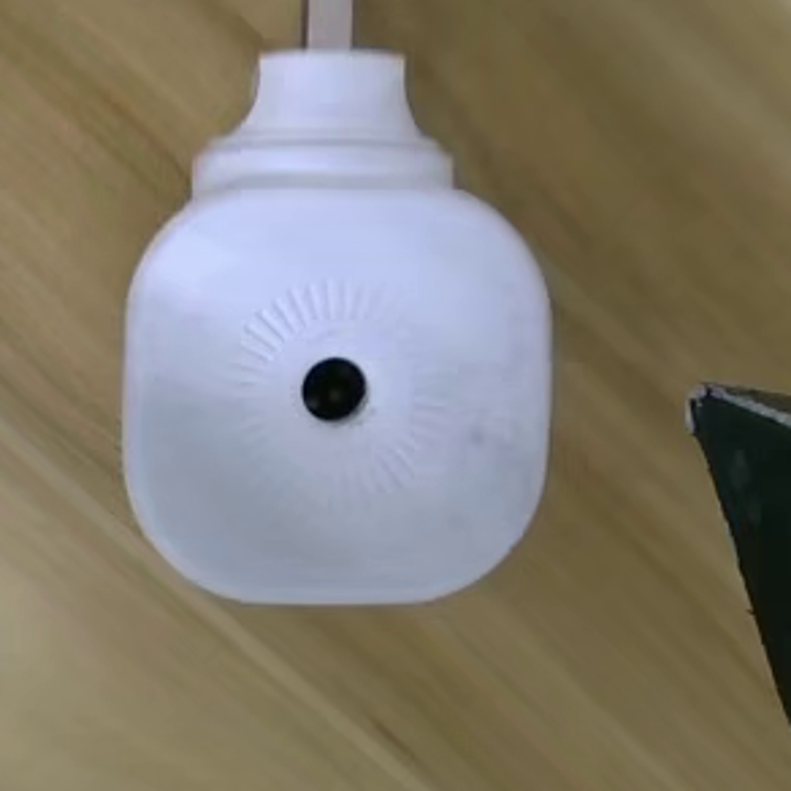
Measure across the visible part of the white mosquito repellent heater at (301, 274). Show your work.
True size ≈ 4.2 cm
Opposite edges: (136, 274), (540, 274)
Size in the image = 540 - 136 = 404 px
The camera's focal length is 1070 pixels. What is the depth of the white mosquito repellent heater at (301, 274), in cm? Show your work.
Depth = focal length · true size / size in the image = 1070 · 4.2 / 404 = 11.1 cm
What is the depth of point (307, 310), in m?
0.107
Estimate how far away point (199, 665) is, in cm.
15.8
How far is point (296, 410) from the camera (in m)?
0.107
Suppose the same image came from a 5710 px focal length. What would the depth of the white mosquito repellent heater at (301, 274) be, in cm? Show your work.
Depth = focal length · true size / size in the image = 5710 · 4.2 / 404 = 59.4 cm
